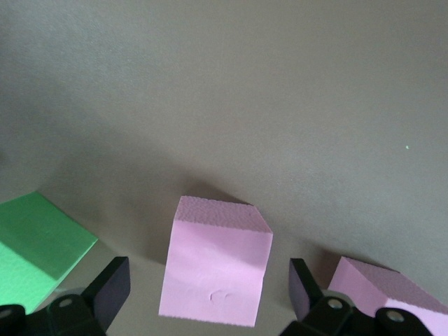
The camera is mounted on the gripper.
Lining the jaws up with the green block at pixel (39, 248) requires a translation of 103 millimetres to the left and 15 millimetres up.
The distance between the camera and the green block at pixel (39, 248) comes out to 164 millimetres.
